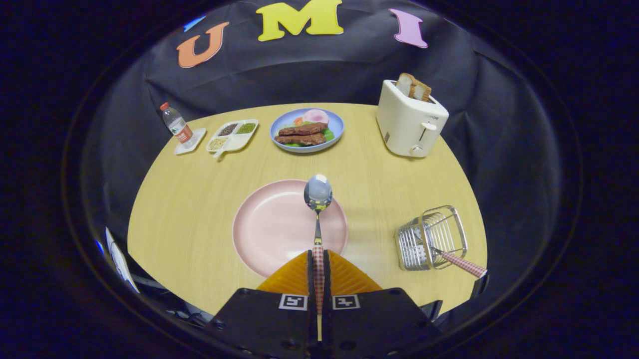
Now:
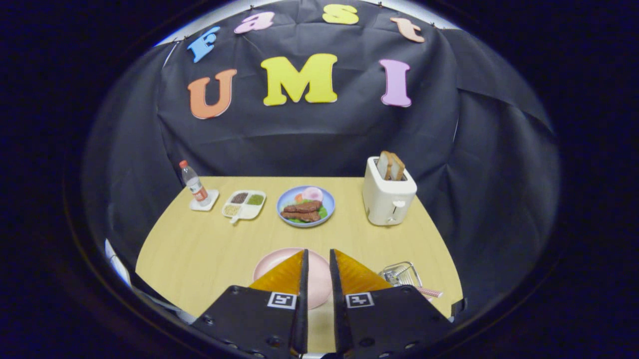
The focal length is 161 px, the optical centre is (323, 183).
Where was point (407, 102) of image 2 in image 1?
[423, 45]
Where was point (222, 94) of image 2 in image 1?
[212, 43]
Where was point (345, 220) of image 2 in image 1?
[357, 145]
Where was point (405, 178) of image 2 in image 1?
[432, 102]
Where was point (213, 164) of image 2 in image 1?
[203, 106]
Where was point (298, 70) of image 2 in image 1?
[298, 9]
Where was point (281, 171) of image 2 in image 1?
[279, 102]
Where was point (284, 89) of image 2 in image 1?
[282, 26]
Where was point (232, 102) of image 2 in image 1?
[223, 46]
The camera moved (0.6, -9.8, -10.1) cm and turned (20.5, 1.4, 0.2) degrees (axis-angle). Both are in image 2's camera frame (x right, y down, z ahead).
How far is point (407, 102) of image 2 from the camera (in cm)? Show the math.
Same point in image 1: (423, 45)
Lens distortion: too large to triangulate
Depth by eye: about 60.8 cm
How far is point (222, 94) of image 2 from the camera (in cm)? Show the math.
Same point in image 1: (212, 43)
Lens distortion: too large to triangulate
Depth by eye: about 54.0 cm
